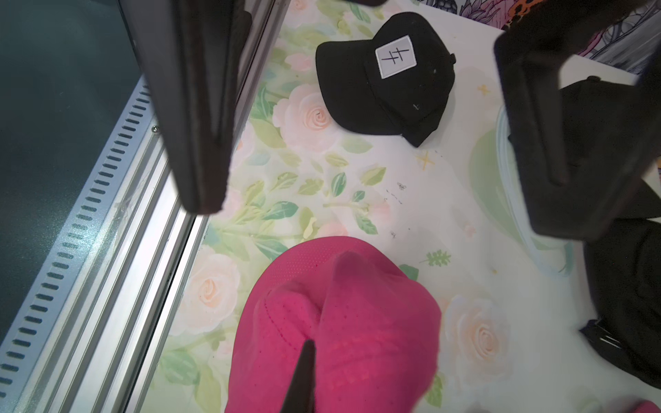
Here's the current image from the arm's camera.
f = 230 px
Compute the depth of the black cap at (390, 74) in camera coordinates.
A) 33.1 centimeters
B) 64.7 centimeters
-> A
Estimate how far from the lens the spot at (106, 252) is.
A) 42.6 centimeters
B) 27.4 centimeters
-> B
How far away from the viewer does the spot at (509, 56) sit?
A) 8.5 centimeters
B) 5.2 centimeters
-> A
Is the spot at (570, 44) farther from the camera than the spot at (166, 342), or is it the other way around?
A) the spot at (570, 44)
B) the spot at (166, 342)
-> B
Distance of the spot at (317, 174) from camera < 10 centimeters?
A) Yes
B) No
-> B
